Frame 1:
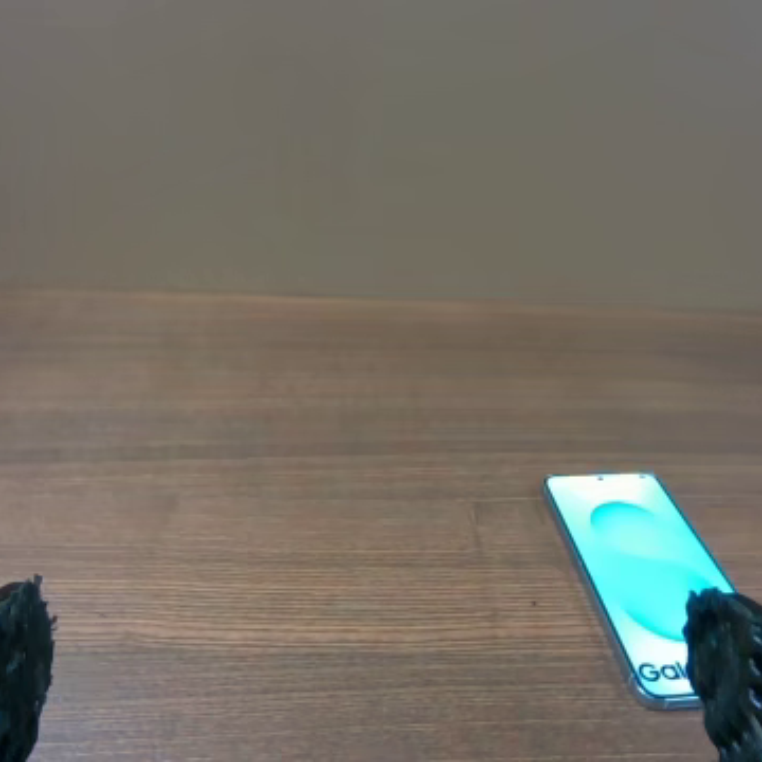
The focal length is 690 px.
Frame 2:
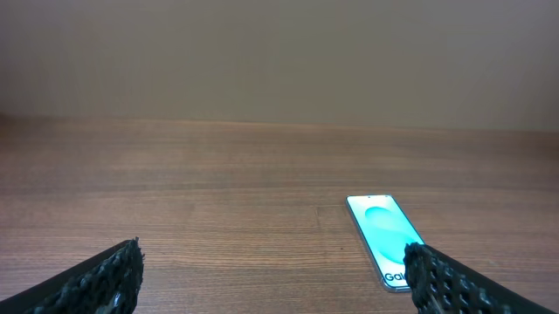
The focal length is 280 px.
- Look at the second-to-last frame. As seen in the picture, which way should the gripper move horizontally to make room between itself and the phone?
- Left
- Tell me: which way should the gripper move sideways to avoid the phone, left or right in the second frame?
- Left
